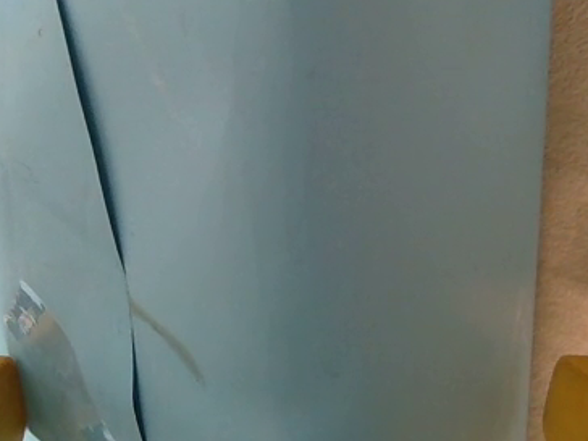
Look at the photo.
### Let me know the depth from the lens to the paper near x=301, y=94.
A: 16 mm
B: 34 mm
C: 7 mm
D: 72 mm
D

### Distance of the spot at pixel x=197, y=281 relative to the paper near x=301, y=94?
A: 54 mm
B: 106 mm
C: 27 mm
C

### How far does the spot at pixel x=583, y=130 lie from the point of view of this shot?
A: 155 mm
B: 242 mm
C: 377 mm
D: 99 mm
D

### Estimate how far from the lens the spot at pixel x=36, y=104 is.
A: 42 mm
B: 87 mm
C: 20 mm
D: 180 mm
B

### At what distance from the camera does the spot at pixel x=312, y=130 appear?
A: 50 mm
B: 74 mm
B

